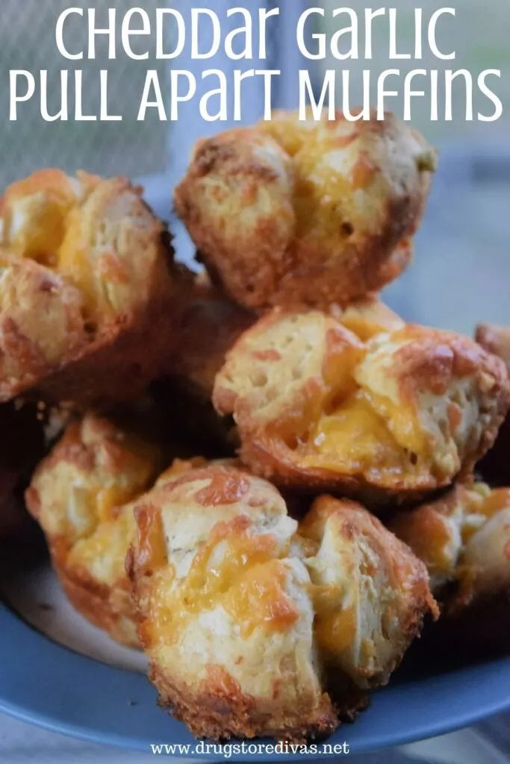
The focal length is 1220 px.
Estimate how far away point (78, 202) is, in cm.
35.2
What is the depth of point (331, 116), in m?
0.350
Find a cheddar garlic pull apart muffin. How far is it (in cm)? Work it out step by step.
Pixel: (265, 606)
Endpoints: (130, 553), (401, 654)
Apparent size = √((401 - 130)² + (654 - 553)²) = 289 px
Actual size ≈ 6.8 cm
Depth = focal length × actual size / apparent size = 1220 × 6.8 / 289 = 28.7 cm
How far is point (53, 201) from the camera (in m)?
0.349
